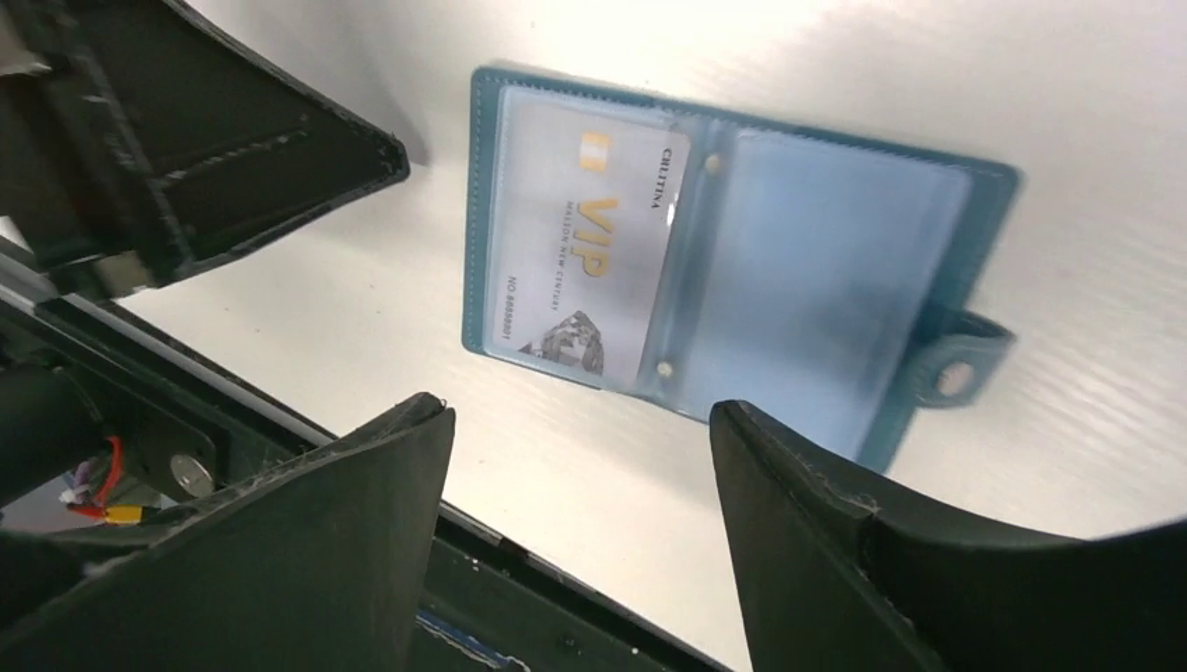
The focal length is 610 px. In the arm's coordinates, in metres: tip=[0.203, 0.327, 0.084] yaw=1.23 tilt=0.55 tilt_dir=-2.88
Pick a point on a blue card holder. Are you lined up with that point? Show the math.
Blue card holder: at (722, 255)
Going straight down, the gripper lands at: (639, 321)
Error right in the image ≈ 0.025 m
Error up in the image ≈ 0.026 m
Image right, in the arm's axes = (cos(yaw), sin(yaw)) = (cos(1.23), sin(1.23)) = (0.334, 0.942)
Image up, in the arm's axes = (-sin(yaw), cos(yaw)) = (-0.942, 0.334)
Move = error right × image right + error up × image up = 0.025 × (0.334, 0.942) + 0.026 × (-0.942, 0.334) = (-0.016, 0.032) m
Goal = tip + move = (0.203, 0.327) + (-0.016, 0.032) = (0.187, 0.359) m
Distance to move = √((-0.016)² + 0.032²) = 0.036 m
Lined up (within 0.02 m)? 0.036 ≥ 0.02, so no
